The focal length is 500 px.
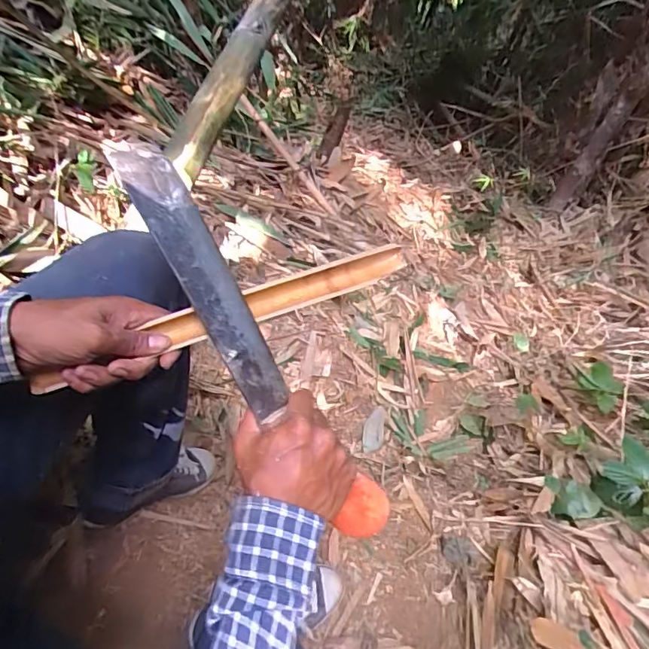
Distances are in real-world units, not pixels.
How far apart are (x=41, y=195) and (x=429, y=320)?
1285mm

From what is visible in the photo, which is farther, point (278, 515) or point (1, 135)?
point (1, 135)

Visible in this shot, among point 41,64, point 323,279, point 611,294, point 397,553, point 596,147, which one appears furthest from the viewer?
point 596,147

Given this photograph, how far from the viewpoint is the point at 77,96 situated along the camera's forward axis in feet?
5.39

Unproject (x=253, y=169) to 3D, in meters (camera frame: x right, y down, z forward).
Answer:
(-0.289, -0.631, 2.035)

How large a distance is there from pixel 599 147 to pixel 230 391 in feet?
7.05

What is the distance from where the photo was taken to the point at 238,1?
2.13 m

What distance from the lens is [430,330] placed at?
1802mm

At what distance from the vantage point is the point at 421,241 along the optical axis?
8.881 ft

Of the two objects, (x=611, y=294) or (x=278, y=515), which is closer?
(x=278, y=515)

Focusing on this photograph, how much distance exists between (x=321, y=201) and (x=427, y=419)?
1.07 metres

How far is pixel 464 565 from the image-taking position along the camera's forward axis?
0.95 meters

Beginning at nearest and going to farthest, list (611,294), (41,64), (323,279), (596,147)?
(323,279) → (41,64) → (611,294) → (596,147)

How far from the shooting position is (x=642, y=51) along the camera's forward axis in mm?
2066

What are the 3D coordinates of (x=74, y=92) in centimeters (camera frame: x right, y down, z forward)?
(-81.8, -75.7, 163.8)

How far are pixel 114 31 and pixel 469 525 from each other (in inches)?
82.13

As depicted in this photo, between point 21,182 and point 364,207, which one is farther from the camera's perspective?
point 364,207

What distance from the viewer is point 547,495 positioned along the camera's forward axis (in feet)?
3.48

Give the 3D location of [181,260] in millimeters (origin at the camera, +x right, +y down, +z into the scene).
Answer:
(-117, -52, 410)

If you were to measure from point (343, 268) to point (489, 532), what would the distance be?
80.7 centimetres

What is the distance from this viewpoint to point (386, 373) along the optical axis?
4.935 feet

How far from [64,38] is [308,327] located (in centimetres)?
135.8

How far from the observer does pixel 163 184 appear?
41.4cm
